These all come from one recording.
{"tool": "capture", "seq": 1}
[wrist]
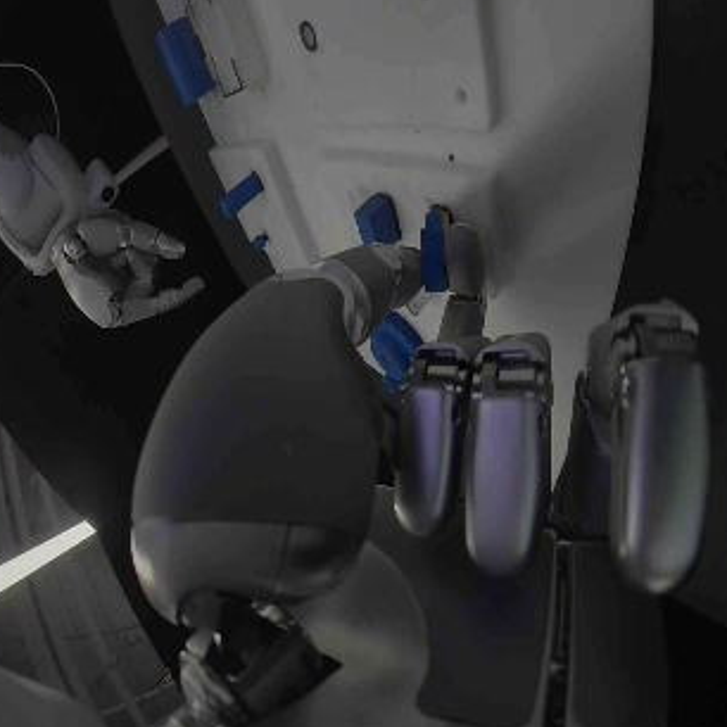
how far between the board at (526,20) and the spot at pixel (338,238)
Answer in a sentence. A straight line from the board at (526,20) to the spot at pixel (338,238) would be 0.188 meters long.
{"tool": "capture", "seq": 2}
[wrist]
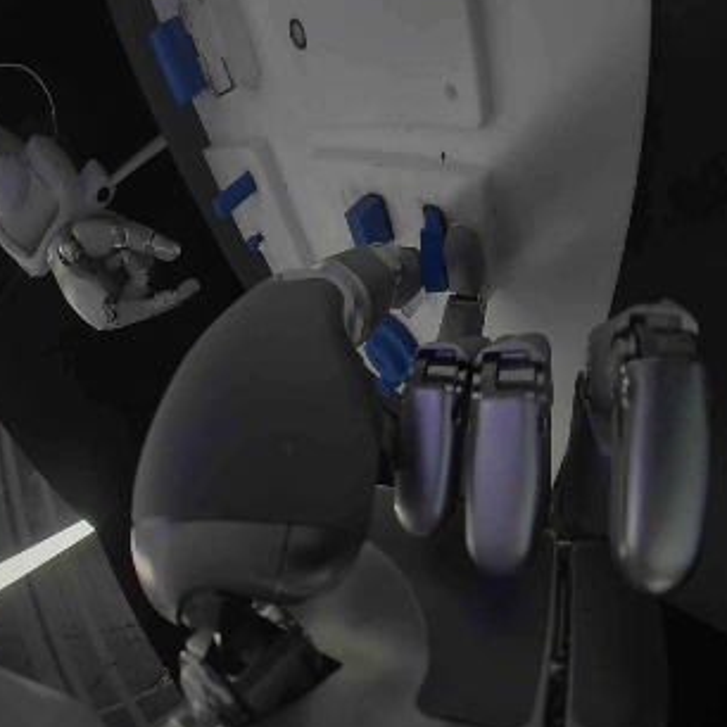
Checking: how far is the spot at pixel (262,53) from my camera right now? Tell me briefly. The spot at pixel (262,53) sits 0.157 meters from the camera.
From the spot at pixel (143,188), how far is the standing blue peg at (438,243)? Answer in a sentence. Measured in 3D, the distance from the spot at pixel (143,188) to the standing blue peg at (438,243) is 1.576 meters.
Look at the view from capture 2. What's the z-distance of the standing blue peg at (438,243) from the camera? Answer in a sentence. The depth of the standing blue peg at (438,243) is 0.128 meters.
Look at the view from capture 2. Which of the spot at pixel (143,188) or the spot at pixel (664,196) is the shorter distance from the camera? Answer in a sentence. From the camera's viewpoint, the closer of the spot at pixel (143,188) and the spot at pixel (664,196) is the spot at pixel (664,196).
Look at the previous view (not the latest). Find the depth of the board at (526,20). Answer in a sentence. The board at (526,20) lies at roughly 0.067 meters from the camera.
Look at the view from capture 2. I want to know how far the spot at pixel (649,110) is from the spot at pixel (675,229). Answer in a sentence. Taking depth into account, the spot at pixel (649,110) and the spot at pixel (675,229) are 0.034 meters apart.
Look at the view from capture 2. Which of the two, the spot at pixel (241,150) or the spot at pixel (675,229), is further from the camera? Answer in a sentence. Between the spot at pixel (241,150) and the spot at pixel (675,229), the greater distance from the camera belongs to the spot at pixel (241,150).
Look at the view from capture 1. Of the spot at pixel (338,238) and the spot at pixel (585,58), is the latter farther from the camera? no
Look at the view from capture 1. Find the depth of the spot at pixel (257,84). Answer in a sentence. The spot at pixel (257,84) appears at a camera distance of 0.188 meters.
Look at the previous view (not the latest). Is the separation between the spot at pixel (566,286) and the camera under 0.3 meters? yes
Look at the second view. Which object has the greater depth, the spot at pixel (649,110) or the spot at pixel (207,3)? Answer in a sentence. From the camera's viewpoint, the farther of the spot at pixel (649,110) and the spot at pixel (207,3) is the spot at pixel (207,3).
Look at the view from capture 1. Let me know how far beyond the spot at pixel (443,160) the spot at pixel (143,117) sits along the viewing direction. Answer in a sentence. The difference in camera distance, the spot at pixel (143,117) minus the spot at pixel (443,160), is 0.894 meters.
